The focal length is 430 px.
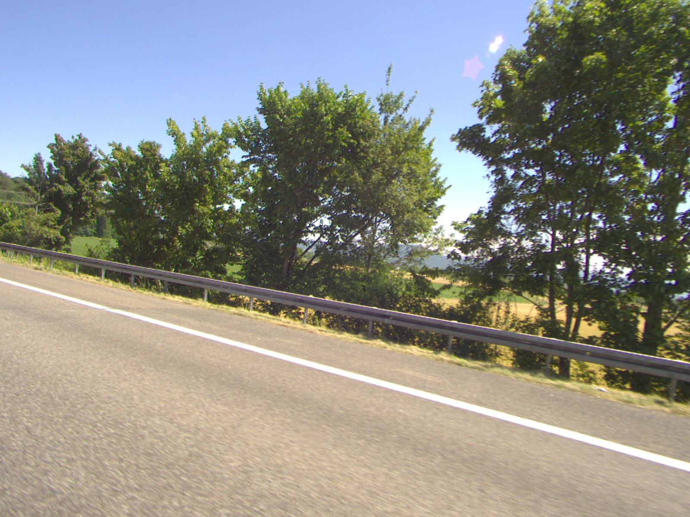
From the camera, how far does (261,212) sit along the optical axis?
16.8 metres

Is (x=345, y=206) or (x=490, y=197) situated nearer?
(x=490, y=197)

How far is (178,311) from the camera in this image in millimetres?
11412

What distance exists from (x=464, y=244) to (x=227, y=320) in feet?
25.2

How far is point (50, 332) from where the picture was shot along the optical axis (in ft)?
22.1

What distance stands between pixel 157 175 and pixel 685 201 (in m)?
21.3

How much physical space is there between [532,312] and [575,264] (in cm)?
201

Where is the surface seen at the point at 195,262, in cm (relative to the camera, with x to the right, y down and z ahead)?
(-685, 16, 1952)

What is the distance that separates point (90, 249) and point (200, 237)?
7.73 metres

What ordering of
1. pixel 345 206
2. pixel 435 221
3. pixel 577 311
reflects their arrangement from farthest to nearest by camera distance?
pixel 345 206
pixel 435 221
pixel 577 311

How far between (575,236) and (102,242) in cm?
2208

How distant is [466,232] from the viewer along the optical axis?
13.0 meters

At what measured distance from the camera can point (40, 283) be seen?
1370cm

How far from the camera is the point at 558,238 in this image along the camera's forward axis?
38.8 feet

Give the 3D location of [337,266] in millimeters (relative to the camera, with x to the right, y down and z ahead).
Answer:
(-280, 287, 14813)

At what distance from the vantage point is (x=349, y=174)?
14.0 meters

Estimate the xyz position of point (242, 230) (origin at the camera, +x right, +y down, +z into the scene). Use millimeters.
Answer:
(-5026, -1327, 20994)

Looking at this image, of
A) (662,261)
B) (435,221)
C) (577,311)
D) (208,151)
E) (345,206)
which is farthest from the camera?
(208,151)

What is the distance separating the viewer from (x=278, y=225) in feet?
52.8

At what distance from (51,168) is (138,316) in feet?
92.7

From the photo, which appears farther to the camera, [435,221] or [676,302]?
[435,221]

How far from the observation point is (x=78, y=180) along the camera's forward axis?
29750 mm

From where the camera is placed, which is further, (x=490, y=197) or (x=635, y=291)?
(x=490, y=197)
